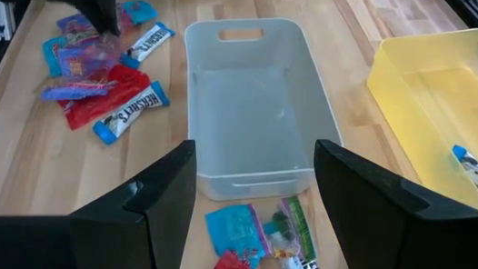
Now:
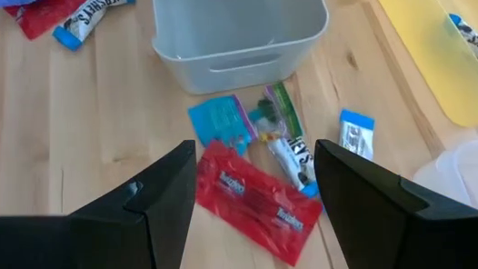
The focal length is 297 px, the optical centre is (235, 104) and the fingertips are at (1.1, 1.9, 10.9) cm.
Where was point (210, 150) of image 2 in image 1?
[223, 260]
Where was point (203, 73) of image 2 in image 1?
[225, 185]
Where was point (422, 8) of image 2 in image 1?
[428, 139]
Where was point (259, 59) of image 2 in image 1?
[277, 179]
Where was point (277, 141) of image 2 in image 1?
[290, 259]
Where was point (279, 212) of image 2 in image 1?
out of view
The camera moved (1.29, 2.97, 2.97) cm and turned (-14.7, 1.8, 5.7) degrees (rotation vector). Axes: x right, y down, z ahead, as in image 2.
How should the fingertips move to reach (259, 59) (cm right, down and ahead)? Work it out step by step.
In image 1: (277, 179)
Lens distortion: small
With the camera's turn undone = (277, 179) rotated by (14.7, -1.8, -5.7) degrees = (270, 97)
Parallax in y = 97 - 59 = 38 px
Pixels from centre = 97 - 104 = -7 px
Depth = (focal length · move down - pixels from centre · move ahead) / parallax = (297 · 2.97 - (-7) · 2.97) / 38 = (882.09 - (-20.79)) / 38 = 902.88 / 38 = 23.8 cm
Right of the camera = (x - centre x) · depth / focal length = (259 - 235) · 23.8 / 297 = 1.9 cm
Down from the camera = (y - centre y) · depth / focal length = (59 - 104) · 23.8 / 297 = -3.6 cm
Offset = (right, down, depth) - fingertips = (1.9, -3.6, 23.8) - (1.1, 1.9, 10.9) = (0.8, -5.5, 12.9) cm
Would closing now pinch that exact spot? no
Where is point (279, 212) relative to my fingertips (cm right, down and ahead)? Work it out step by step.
In image 1: out of view, so can't triangulate
Depth by eye ≈ 24.6 cm
Right of the camera ≈ 3.7 cm
Down from the camera ≈ 9.1 cm
Offset = (right, down, depth) - fingertips = (3.7, 9.1, 24.6) - (1.1, 1.9, 10.9) = (2.6, 7.2, 13.7) cm
Would closing now pinch that exact spot? no
